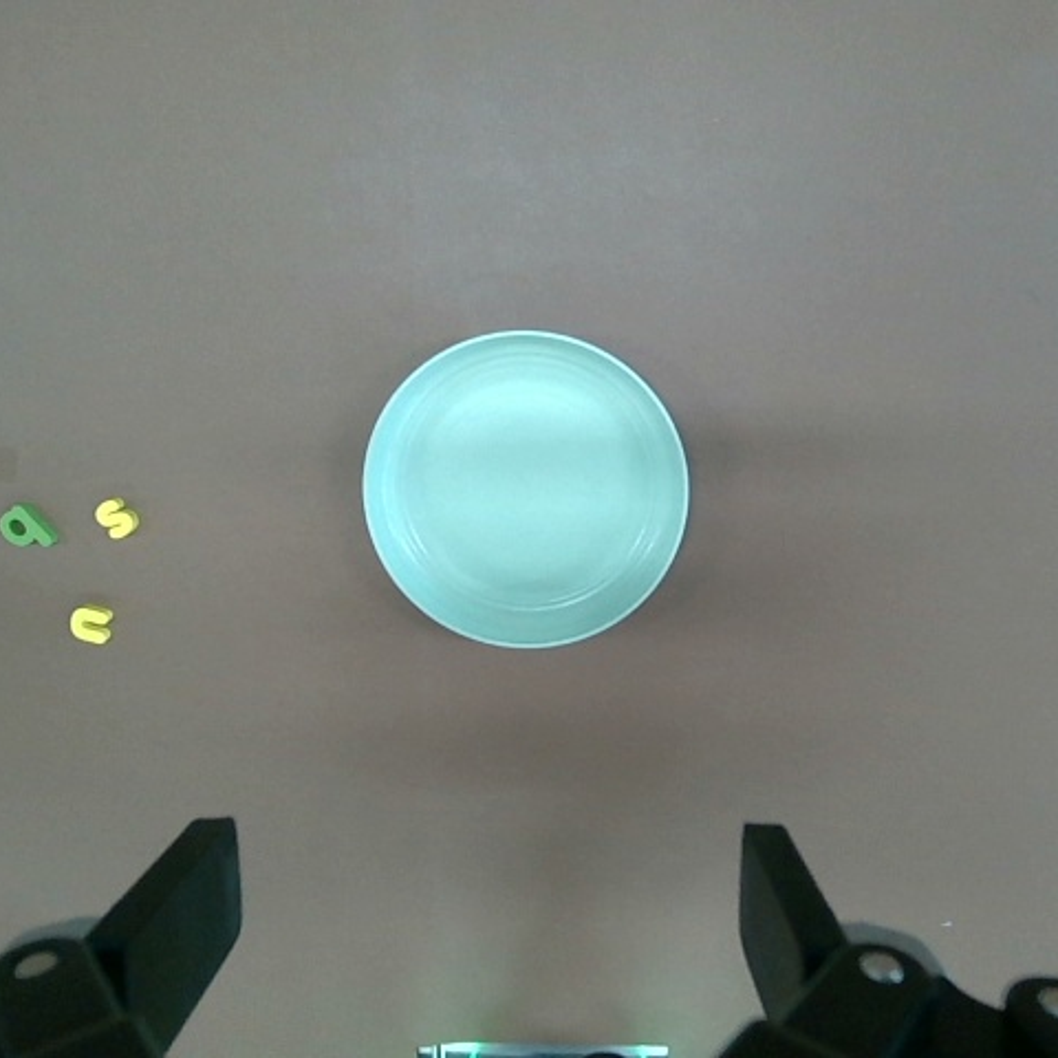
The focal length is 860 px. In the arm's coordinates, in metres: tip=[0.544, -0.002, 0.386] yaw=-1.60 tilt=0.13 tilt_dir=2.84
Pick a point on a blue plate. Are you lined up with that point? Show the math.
Blue plate: pixel (523, 461)
Going straight down, the gripper lands at: (555, 478)
Offset right in the image ≈ -0.020 m
Offset up in the image ≈ 0.010 m
Image right, in the arm's axes = (cos(yaw), sin(yaw)) = (cos(-1.60), sin(-1.60)) = (-0.029, -1.000)
Image up, in the arm's axes = (-sin(yaw), cos(yaw)) = (1.000, -0.029)
Move = offset right × image right + offset up × image up = -0.020 × (-0.029, -1.000) + 0.010 × (1.000, -0.029) = (0.011, 0.020) m
Goal = tip + move = (0.544, -0.002) + (0.011, 0.020) = (0.555, 0.018) m
Distance to move = √(0.011² + 0.020²) = 0.023 m
Lined up (within 0.02 m)? 0.023 ≥ 0.02, so no
